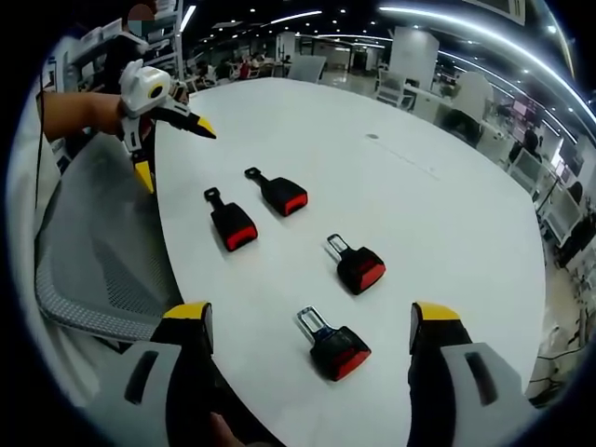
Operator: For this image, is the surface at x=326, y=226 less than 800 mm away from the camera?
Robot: Yep
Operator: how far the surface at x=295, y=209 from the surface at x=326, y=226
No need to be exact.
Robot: 59 mm
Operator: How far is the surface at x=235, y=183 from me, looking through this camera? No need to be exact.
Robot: 382 mm
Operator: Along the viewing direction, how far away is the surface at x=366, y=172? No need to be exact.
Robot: 448 mm
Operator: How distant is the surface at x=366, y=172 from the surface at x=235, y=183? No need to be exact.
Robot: 301 mm
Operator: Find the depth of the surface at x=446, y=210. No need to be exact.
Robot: 381 mm
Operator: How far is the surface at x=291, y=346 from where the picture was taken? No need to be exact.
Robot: 192 mm
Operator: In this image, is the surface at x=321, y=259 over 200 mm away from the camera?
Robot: Yep
